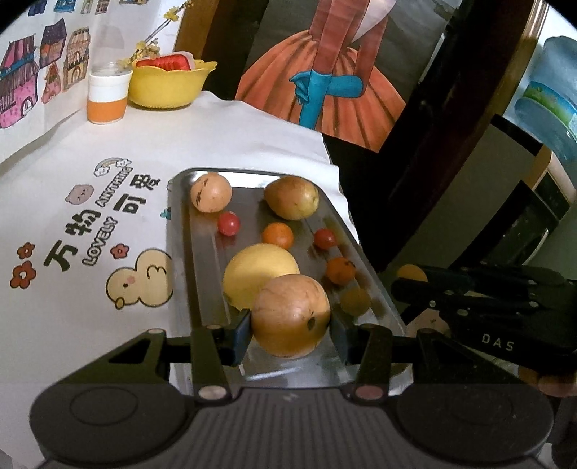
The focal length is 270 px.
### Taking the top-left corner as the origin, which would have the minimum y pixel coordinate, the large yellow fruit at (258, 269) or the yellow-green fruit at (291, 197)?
The yellow-green fruit

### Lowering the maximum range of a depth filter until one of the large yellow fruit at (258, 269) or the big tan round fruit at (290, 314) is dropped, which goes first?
The large yellow fruit

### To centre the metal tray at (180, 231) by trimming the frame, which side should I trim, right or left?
Right

